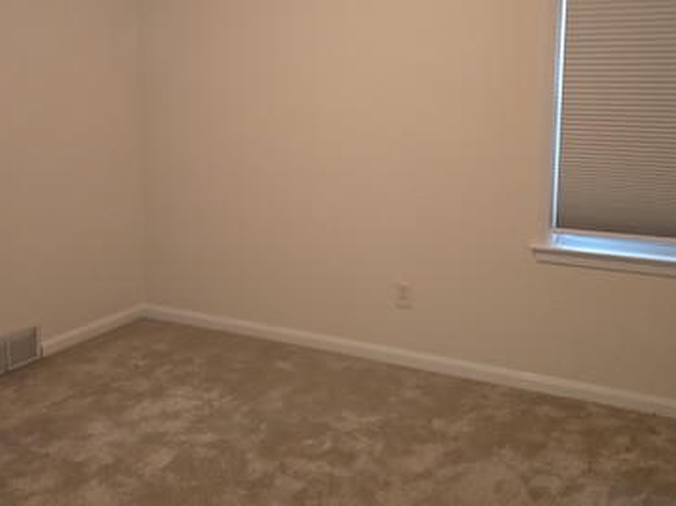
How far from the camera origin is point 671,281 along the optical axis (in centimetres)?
333

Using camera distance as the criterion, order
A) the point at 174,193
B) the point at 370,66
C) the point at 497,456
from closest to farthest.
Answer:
1. the point at 497,456
2. the point at 370,66
3. the point at 174,193

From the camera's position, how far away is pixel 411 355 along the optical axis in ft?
13.1

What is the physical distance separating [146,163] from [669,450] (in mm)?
3104

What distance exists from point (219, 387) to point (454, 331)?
1190 mm

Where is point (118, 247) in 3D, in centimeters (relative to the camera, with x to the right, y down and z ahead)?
(-130, -4, 445)

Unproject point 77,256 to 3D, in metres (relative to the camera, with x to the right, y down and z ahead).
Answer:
(-1.44, 0.02, 4.17)

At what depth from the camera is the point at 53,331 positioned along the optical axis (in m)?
4.10

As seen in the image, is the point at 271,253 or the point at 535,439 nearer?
the point at 535,439

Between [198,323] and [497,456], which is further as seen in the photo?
[198,323]

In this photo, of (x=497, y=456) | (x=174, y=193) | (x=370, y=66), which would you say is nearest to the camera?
(x=497, y=456)

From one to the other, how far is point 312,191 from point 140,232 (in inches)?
47.8

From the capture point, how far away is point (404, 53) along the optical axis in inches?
143

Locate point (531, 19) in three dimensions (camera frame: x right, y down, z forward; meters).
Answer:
(0.87, -1.05, 3.34)

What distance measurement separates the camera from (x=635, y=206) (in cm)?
337

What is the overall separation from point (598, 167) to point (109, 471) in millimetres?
2406

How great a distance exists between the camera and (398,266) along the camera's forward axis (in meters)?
3.92

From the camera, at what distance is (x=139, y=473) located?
2.92 m

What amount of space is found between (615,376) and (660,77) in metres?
1.35

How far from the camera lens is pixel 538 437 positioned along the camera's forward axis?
10.7 ft

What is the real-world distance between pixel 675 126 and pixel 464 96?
918 millimetres

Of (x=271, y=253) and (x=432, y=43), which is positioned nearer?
(x=432, y=43)

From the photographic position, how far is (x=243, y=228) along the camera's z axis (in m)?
4.28
